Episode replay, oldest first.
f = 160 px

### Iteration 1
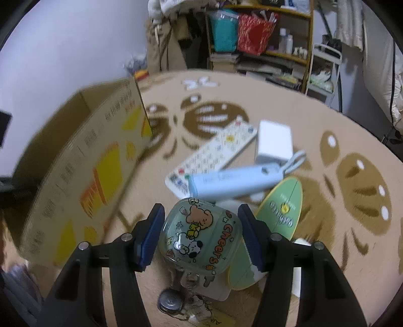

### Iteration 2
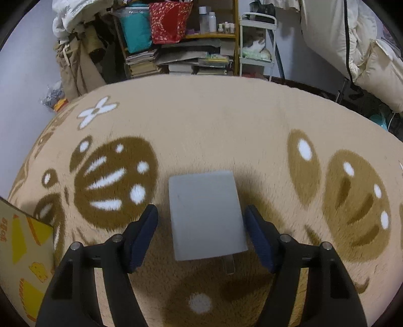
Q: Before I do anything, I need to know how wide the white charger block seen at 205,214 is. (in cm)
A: 4.8
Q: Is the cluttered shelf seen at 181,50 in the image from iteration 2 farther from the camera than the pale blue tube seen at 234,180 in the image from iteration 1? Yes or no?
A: Yes.
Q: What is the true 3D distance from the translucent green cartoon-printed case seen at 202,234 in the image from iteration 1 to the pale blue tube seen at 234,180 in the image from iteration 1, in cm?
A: 7.2
